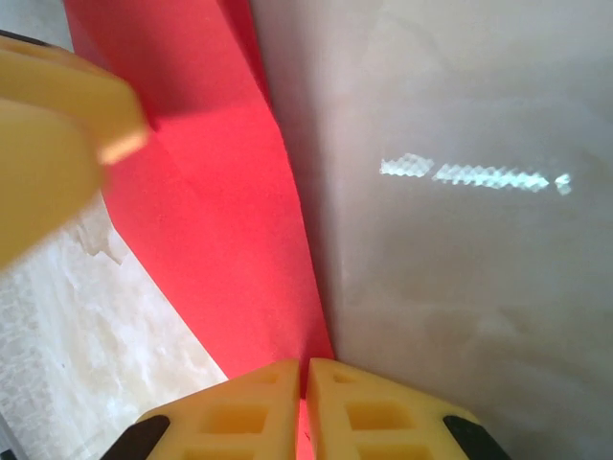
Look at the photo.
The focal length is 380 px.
What's the camera's distance to the red paper at [211, 211], in centimeters? Format: JSON
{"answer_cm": 10.2}
What's the length of the vector from the surface at [311, 237] to the surface at [362, 207], in centimeters? Format: JSON
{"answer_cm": 1.5}
Depth reading at the surface at [415, 28], in centimeters? Format: JSON
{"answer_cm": 6.2}
Between the surface at [362, 207] and the surface at [258, 323], what's closest to the camera? Format: JSON
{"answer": "surface at [362, 207]"}
